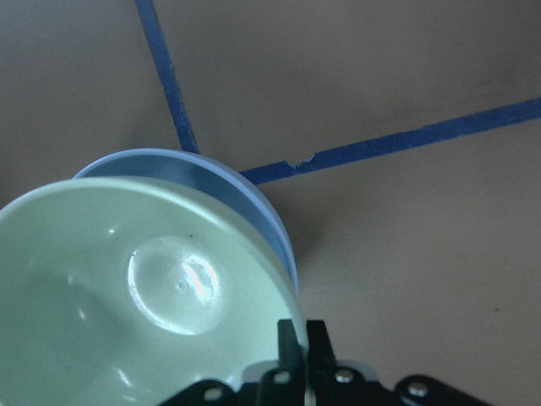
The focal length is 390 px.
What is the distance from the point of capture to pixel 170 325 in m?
0.193

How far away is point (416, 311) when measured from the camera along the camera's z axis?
0.238 m

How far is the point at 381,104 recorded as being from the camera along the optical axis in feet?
0.683

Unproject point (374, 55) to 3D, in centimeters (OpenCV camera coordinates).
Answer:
(5.3, -7.6, 20.2)

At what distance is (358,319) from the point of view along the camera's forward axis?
247 millimetres

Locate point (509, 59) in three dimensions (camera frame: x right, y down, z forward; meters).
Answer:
(0.116, -0.070, 0.191)

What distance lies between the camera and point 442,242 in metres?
0.223

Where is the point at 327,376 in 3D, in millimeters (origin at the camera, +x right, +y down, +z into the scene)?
(16, 51, 114)

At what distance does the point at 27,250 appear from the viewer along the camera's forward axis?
0.504 feet

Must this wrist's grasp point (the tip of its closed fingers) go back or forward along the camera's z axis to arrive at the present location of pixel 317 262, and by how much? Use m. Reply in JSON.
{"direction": "forward", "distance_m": 0.081}

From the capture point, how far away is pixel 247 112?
8.78 inches

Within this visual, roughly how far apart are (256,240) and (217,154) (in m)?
0.101

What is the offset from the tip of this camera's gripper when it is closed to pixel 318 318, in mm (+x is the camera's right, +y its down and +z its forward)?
(18, 16, 92)

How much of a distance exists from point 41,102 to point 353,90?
0.191 meters

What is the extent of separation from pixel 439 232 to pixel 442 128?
0.058 meters

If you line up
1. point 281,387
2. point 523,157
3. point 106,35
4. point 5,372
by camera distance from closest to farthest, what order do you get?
point 281,387
point 5,372
point 523,157
point 106,35

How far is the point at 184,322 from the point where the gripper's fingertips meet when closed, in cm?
6.3

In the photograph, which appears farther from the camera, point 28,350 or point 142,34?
point 142,34

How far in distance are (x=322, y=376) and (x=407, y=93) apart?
0.150 m

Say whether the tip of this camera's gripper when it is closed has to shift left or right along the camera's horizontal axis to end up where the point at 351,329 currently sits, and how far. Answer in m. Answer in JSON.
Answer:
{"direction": "right", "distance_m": 0.038}

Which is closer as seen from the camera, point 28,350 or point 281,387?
point 281,387

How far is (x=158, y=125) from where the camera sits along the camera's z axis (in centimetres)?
23.5

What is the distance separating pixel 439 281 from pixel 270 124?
5.26 inches

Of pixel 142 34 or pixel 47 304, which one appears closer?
pixel 47 304

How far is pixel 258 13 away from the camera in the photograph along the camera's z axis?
0.207m

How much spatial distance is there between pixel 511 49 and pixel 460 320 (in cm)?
15.1

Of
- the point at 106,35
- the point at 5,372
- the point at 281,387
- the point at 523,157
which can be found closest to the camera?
the point at 281,387
